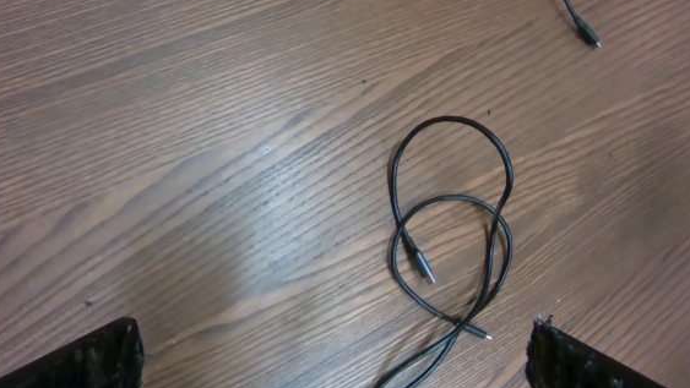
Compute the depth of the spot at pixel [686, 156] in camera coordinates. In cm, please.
Looks like 45.2 centimeters.
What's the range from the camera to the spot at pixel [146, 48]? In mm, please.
Roughly 317 millimeters from the viewpoint.
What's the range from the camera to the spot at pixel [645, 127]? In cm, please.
That's 44.1 centimeters.
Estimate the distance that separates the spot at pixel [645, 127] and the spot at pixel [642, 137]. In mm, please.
13 millimeters or so.
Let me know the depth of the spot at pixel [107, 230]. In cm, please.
It's 29.3 centimeters away.
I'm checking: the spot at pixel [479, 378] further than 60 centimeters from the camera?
No
